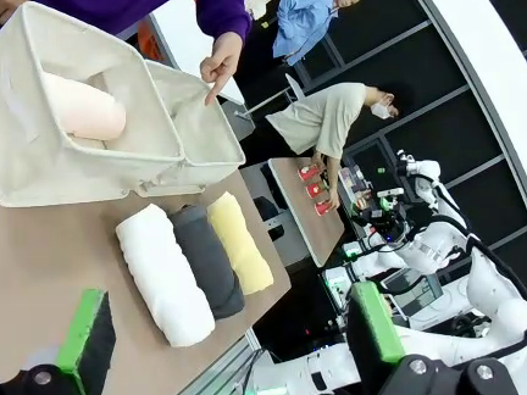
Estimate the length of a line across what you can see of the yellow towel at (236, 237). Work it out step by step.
Real size: about 20.7 cm
Opposite edges: (218, 200), (261, 289)
Size in the image = sqrt((261 - 218)^2 + (289 - 200)^2) = 99 px
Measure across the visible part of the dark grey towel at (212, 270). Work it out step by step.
Real size: about 20.3 cm
Opposite edges: (183, 207), (232, 314)
Size in the image = sqrt((232 - 183)^2 + (314 - 207)^2) = 118 px
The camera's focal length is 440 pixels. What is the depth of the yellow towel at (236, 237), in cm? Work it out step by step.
Distance = focal length * real size / size in the image = 440 * 20.7 / 99 = 92.0 cm
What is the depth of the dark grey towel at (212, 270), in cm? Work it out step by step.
Distance = focal length * real size / size in the image = 440 * 20.3 / 118 = 75.7 cm
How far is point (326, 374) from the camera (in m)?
0.98
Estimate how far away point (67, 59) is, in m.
0.63
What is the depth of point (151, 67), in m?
0.83
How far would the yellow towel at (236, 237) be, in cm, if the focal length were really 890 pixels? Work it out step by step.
Distance = focal length * real size / size in the image = 890 * 20.7 / 99 = 186.1 cm
